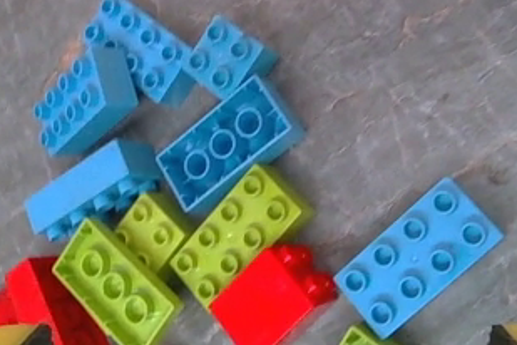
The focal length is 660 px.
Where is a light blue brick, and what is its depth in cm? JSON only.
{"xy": [89, 97], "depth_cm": 30.8}
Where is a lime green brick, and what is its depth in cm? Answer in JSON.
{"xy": [131, 302], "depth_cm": 29.9}
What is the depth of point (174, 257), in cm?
30.0
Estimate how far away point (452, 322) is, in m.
0.27
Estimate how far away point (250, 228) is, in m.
0.29
